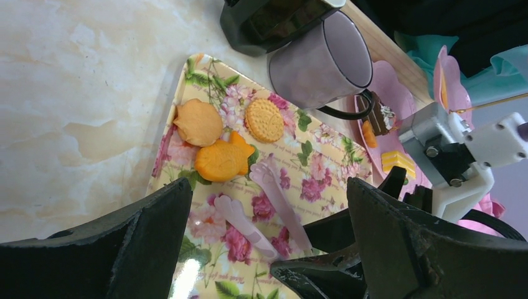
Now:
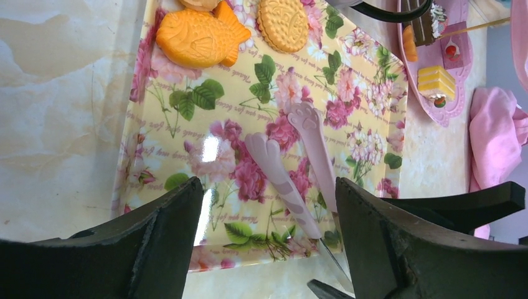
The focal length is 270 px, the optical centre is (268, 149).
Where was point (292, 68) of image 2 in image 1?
[272, 154]
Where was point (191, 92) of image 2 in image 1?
[194, 171]
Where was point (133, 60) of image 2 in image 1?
[156, 148]
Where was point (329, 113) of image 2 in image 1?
[304, 189]
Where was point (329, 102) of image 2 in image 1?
[304, 180]
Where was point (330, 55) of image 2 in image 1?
[303, 144]
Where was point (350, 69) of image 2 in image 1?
[320, 154]
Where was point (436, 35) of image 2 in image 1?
[388, 128]
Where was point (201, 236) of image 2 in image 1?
[194, 292]
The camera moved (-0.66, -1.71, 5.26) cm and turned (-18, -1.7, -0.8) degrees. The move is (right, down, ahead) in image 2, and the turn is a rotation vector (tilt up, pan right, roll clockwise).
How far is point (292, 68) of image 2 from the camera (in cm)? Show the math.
In image 1: (272, 154)
Lens distortion: small
With the camera's turn undone = (272, 154) rotated by (18, 1.7, 0.8) degrees = (281, 67)
Parallax in x = 281 − 292 = -11 px
Pixels from centre = 281 − 268 = 13 px
Depth = (focal length × move right − pixels from centre × move ahead) ÷ parallax = (270 × (-0.66) − 13 × 5.26) ÷ (-11) = (-178.2 − 68.38) ÷ (-11) = -246.58 ÷ (-11) = 22.4 cm
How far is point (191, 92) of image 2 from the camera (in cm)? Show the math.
In image 1: (194, 171)
Lens distortion: small
With the camera's turn undone = (194, 171) rotated by (18, 1.7, 0.8) degrees = (201, 84)
Parallax in x = 201 − 191 = 10 px
Pixels from centre = 201 − 268 = -67 px
Depth = (focal length × move right − pixels from centre × move ahead) ÷ parallax = (270 × (-0.66) − (-67) × 5.26) ÷ 10 = (-178.2 − (-352.42)) ÷ 10 = 174.22 ÷ 10 = 17.4 cm
